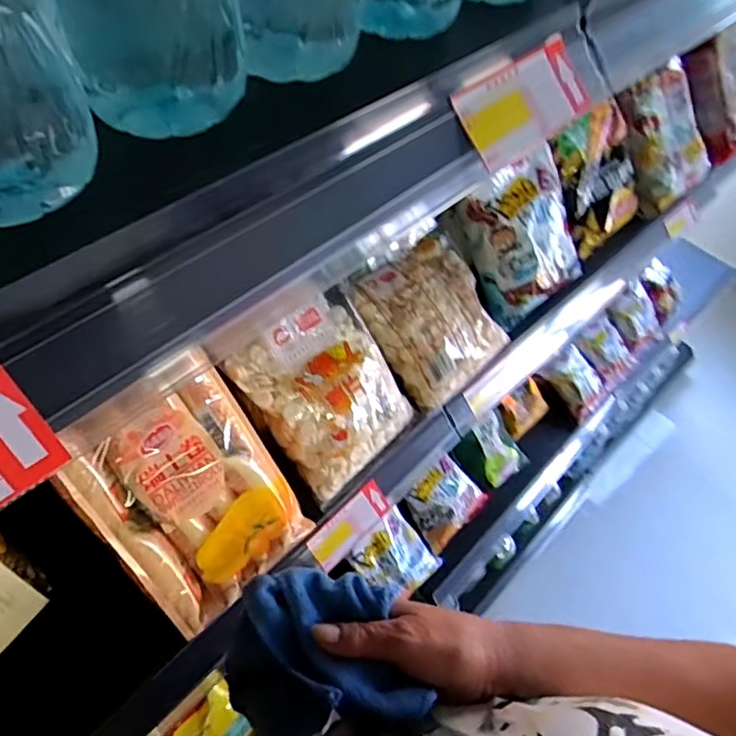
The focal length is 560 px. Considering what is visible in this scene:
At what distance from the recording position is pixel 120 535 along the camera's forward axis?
16.25 inches

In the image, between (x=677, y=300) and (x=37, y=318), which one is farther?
(x=677, y=300)

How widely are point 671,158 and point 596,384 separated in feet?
1.962

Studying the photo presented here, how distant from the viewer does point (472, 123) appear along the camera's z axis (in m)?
0.254

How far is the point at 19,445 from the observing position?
155 millimetres

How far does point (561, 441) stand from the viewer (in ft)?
4.471

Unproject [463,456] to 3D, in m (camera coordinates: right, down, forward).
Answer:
(0.197, 0.184, 1.164)

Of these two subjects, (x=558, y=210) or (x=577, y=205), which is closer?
(x=558, y=210)

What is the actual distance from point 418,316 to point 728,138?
0.747 m

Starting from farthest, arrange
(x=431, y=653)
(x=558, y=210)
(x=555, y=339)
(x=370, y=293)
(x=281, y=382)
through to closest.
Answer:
(x=555, y=339) > (x=558, y=210) > (x=370, y=293) > (x=281, y=382) > (x=431, y=653)

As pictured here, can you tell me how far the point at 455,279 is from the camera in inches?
24.71

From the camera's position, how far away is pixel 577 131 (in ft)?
2.394

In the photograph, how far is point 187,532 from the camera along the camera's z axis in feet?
1.448

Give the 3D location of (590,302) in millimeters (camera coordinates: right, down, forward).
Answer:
(508, -150, 1282)

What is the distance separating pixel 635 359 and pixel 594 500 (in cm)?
104.4

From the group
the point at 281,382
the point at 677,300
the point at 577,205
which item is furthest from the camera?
the point at 677,300

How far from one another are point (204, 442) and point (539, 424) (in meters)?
1.041

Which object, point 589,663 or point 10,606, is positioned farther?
point 10,606

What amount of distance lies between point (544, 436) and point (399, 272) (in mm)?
881

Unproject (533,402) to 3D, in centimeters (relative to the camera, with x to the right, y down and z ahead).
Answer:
(37.5, 7.9, 126.9)

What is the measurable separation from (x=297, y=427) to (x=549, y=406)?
94.4cm

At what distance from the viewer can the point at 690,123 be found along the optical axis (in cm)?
86.4

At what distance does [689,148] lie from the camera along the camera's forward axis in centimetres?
88.3
